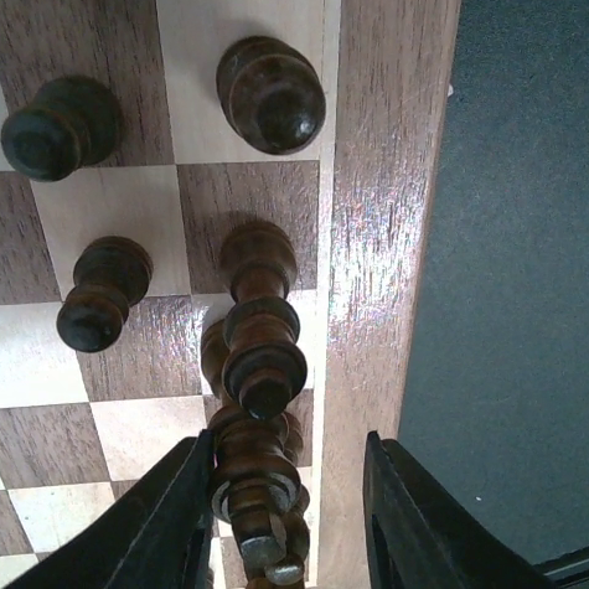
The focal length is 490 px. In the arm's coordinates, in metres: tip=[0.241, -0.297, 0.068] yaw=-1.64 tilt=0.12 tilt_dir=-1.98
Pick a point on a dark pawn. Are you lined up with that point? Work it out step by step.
Dark pawn: pixel (270, 96)
Going straight down, the gripper lands at: (292, 463)
Offset right in the picture ≈ -0.004 m
Offset up in the picture ≈ 0.068 m
Picture right, in the arm's axes = (cos(yaw), sin(yaw)) = (cos(-1.64), sin(-1.64)) = (-0.069, -0.998)
Picture up, in the arm's axes = (-sin(yaw), cos(yaw)) = (0.998, -0.069)
Move = offset right × picture right + offset up × picture up = -0.004 × (-0.069, -0.998) + 0.068 × (0.998, -0.069) = (0.068, -0.001) m
New position = tip + move = (0.241, -0.297) + (0.068, -0.001) = (0.309, -0.298) m
Length of the move = √(0.068² + (-0.001)²) = 0.068 m
Lined up (within 0.02 m)? 0.068 ≥ 0.02, so no
